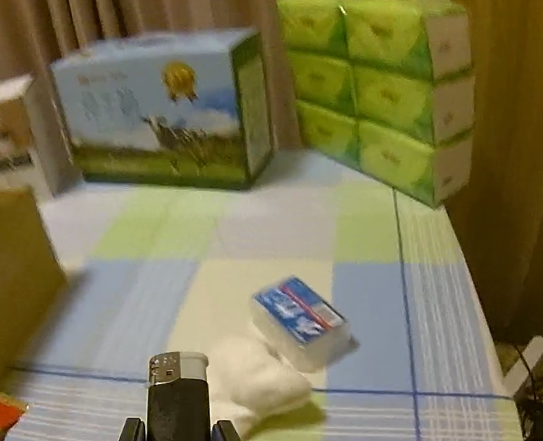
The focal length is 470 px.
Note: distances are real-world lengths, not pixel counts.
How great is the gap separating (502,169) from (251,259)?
0.481 m

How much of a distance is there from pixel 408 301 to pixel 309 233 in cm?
15.4

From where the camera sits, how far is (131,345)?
42.7 cm

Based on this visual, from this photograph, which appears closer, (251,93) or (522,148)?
(251,93)

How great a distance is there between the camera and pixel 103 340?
433 mm

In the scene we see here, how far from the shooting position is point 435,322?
17.14 inches

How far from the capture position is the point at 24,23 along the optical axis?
1.393 meters

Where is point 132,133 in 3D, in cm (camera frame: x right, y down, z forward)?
(-19.0, -12.8, 65.2)

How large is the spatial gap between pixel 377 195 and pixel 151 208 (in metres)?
0.305

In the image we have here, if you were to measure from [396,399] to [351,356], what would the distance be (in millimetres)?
60

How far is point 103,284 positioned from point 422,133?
0.417 m

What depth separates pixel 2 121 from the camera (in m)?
0.606

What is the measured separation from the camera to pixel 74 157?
70.4 cm

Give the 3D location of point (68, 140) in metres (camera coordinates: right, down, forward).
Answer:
(-0.304, -0.133, 0.689)

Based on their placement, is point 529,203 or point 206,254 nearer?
point 206,254

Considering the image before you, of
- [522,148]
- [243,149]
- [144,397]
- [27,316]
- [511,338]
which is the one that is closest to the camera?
[144,397]

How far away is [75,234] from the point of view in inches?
23.67

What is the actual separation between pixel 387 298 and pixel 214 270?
7.39 inches

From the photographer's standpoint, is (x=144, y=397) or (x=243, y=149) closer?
(x=144, y=397)

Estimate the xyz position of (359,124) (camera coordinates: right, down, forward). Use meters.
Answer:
(0.124, -0.134, 0.649)

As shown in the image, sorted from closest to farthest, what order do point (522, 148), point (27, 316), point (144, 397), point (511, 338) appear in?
point (144, 397)
point (27, 316)
point (522, 148)
point (511, 338)

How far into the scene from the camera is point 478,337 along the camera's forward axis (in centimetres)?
41.5

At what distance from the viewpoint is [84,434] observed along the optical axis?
1.120 ft
